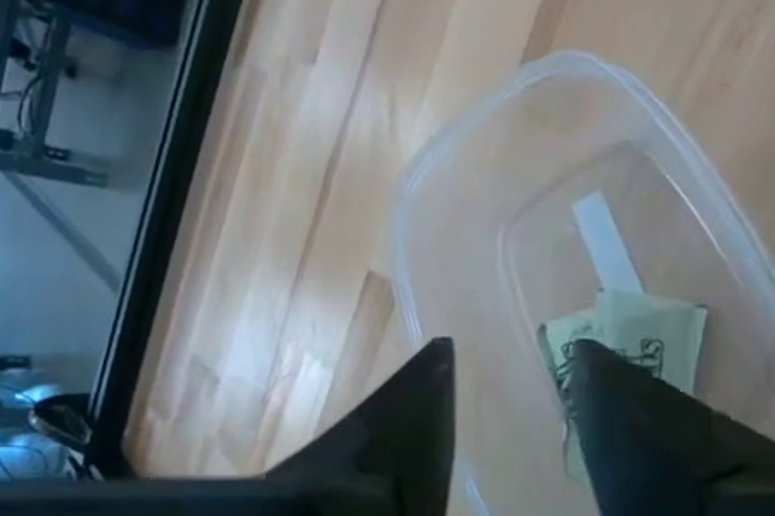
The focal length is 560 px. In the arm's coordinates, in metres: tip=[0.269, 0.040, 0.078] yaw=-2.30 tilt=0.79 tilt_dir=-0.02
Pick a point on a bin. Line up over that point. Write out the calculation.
Bin: pixel (427, 225)
Where the gripper would land: (639, 372)
Error right in the image ≈ -0.085 m
Error up in the image ≈ 0.062 m
Image right, in the arm's axes = (cos(yaw), sin(yaw)) = (cos(-2.30), sin(-2.30)) = (-0.666, -0.746)
Image up, in the arm's axes = (-sin(yaw), cos(yaw)) = (0.746, -0.666)
Move = error right × image right + error up × image up = -0.085 × (-0.666, -0.746) + 0.062 × (0.746, -0.666) = (0.103, 0.022) m
New position = tip + move = (0.269, 0.040) + (0.103, 0.022) = (0.372, 0.062) m
Length of the move = √(0.103² + 0.022²) = 0.105 m
Lined up to begin with (within 0.02 m)? 0.105 ≥ 0.02, so no
